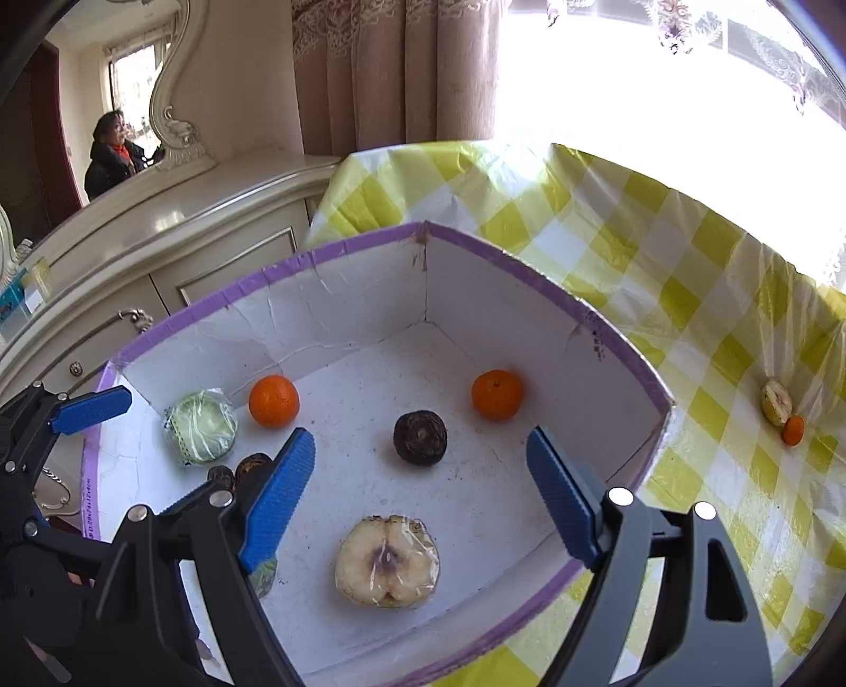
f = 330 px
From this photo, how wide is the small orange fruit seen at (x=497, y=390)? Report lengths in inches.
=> Roughly 1.6 inches.
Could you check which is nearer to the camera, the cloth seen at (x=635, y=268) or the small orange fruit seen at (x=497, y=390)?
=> I'd say the small orange fruit.
